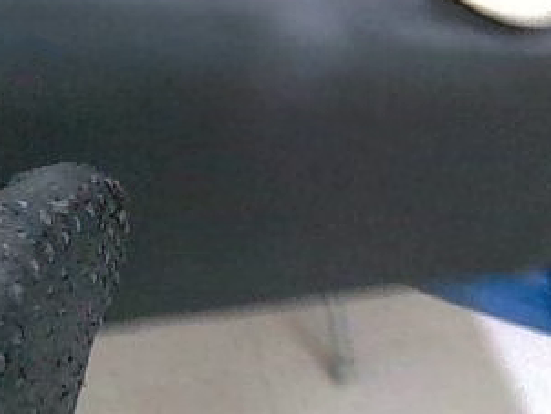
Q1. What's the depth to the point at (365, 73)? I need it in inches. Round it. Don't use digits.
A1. Seven inches.

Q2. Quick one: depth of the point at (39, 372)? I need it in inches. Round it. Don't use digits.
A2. Three inches.

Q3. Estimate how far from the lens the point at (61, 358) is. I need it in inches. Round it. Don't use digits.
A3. Three inches.

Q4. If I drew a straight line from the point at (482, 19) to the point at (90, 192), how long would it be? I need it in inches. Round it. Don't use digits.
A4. Six inches.

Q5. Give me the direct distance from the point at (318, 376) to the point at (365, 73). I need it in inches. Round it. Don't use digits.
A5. Thirty inches.

